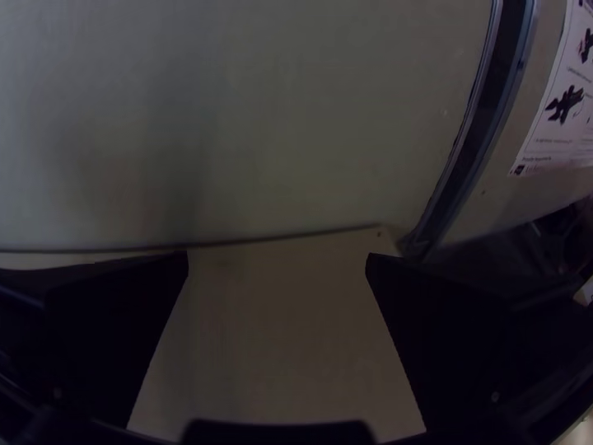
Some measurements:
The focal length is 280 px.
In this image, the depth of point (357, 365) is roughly 0.376 meters.
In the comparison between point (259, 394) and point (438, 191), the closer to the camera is point (259, 394).
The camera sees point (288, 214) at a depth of 0.494 meters.
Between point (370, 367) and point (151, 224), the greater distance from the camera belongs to point (151, 224).
